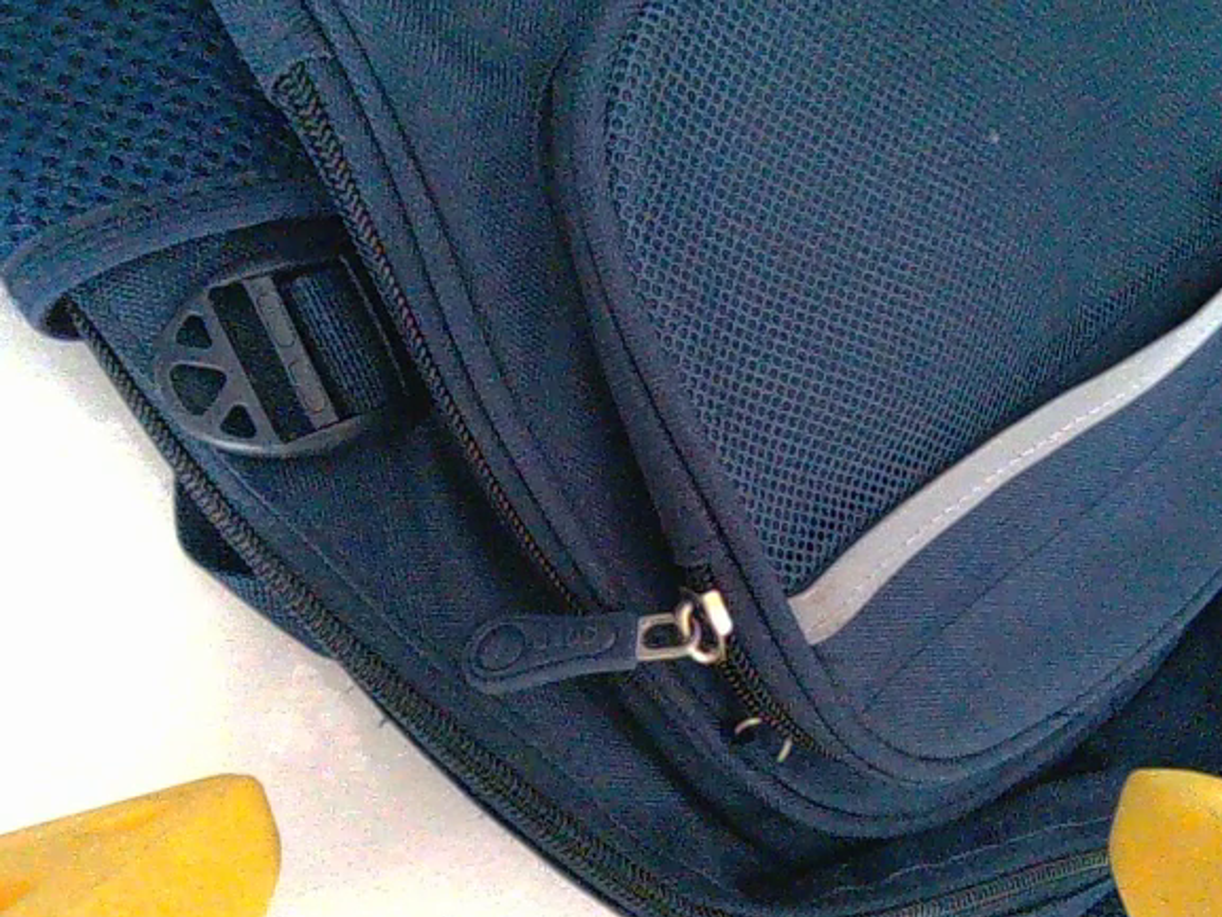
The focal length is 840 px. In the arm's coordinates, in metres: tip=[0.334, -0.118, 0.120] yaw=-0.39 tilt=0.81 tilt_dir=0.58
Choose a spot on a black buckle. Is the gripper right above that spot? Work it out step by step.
Black buckle: pixel (265, 371)
Spot straight below the gripper: (517, 767)
Offset right in the picture ~ -0.044 m
Offset up in the picture ~ 0.065 m
Picture right, in the arm's axes = (cos(yaw), sin(yaw)) = (cos(-0.39), sin(-0.39)) = (0.925, -0.380)
Picture up, in the arm's axes = (-sin(yaw), cos(yaw)) = (0.380, 0.925)
Move = offset right * picture right + offset up * picture up = -0.044 * (0.925, -0.380) + 0.065 * (0.380, 0.925) = (-0.016, 0.077) m
Target = tip + move = (0.334, -0.118) + (-0.016, 0.077) = (0.318, -0.041) m
Length of the move = sqrt((-0.016)**2 + 0.077**2) = 0.079 m
Lined up (within 0.02 m)? 0.079 >= 0.02, so no
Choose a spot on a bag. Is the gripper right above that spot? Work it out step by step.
Bag: pixel (911, 318)
Spot straight below the gripper: (517, 767)
Offset right in the picture ~ 0.058 m
Offset up in the picture ~ 0.079 m
Picture right, in the arm's axes = (cos(yaw), sin(yaw)) = (cos(-0.39), sin(-0.39)) = (0.925, -0.380)
Picture up, in the arm's axes = (-sin(yaw), cos(yaw)) = (0.380, 0.925)
Move = offset right * picture right + offset up * picture up = 0.058 * (0.925, -0.380) + 0.079 * (0.380, 0.925) = (0.084, 0.051) m
Target = tip + move = (0.334, -0.118) + (0.084, 0.051) = (0.418, -0.067) m
Length of the move = sqrt(0.084**2 + 0.051**2) = 0.098 m
Lined up (within 0.02 m)? 0.098 >= 0.02, so no
